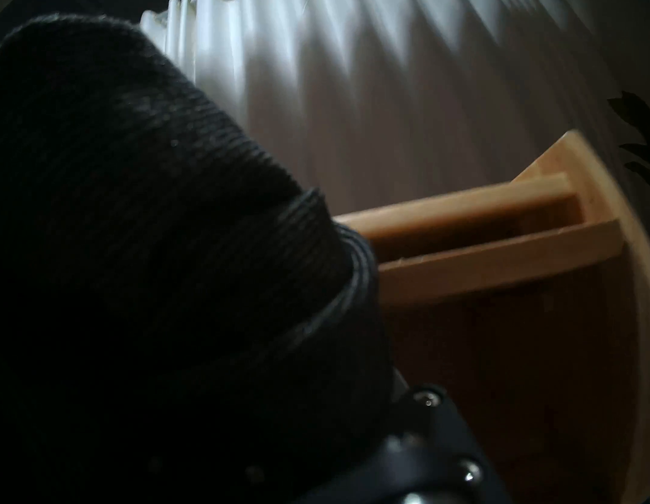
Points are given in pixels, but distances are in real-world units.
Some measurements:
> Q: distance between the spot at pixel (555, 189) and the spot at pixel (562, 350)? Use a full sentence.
Between the spot at pixel (555, 189) and the spot at pixel (562, 350), the distance is 11.0cm.
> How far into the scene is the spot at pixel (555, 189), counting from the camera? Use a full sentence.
From the viewpoint of this photo, the spot at pixel (555, 189) is 14.7cm away.
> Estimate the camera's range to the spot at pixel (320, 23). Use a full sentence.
From where the picture was taken, the spot at pixel (320, 23) is about 119.8cm away.
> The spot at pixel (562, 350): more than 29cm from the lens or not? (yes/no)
No
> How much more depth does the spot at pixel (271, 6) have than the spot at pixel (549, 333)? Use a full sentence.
The distance from the camera to the spot at pixel (271, 6) minus the distance to the spot at pixel (549, 333) comes out to 107.0cm.
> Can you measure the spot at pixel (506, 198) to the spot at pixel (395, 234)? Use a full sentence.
The spot at pixel (506, 198) and the spot at pixel (395, 234) are 6.4cm apart.
